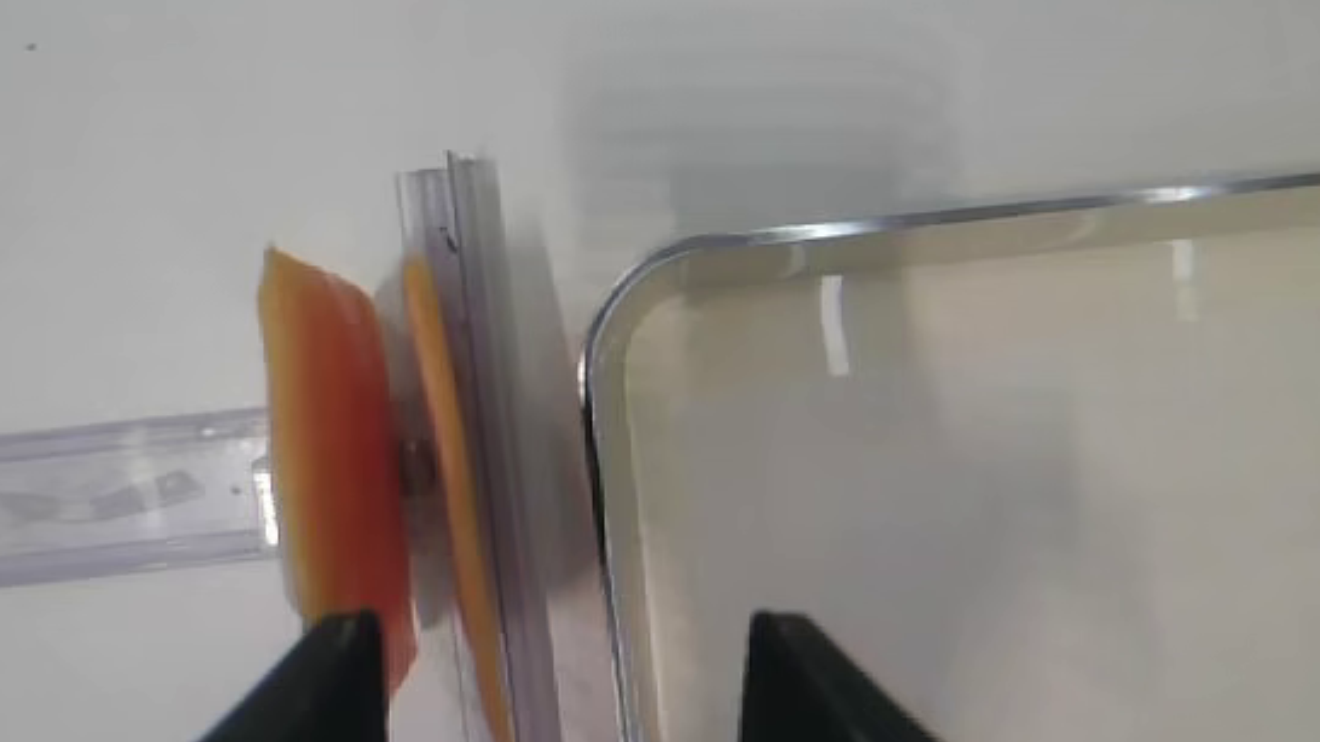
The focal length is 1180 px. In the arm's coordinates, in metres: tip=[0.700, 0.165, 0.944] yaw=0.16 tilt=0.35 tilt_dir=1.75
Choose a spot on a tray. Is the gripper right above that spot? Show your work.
Tray: pixel (1014, 441)
Where the gripper would land: (559, 493)
Offset right in the image ≈ 0.105 m
Offset up in the image ≈ 0.011 m
Image right, in the arm's axes = (cos(yaw), sin(yaw)) = (cos(0.16), sin(0.16)) = (0.987, 0.159)
Image up, in the arm's axes = (-sin(yaw), cos(yaw)) = (-0.159, 0.987)
Move = offset right × image right + offset up × image up = 0.105 × (0.987, 0.159) + 0.011 × (-0.159, 0.987) = (0.102, 0.028) m
New position = tip + move = (0.700, 0.165) + (0.102, 0.028) = (0.802, 0.193) m
Distance to move = √(0.102² + 0.028²) = 0.106 m
Lined up (within 0.02 m)? 0.106 ≥ 0.02, so no
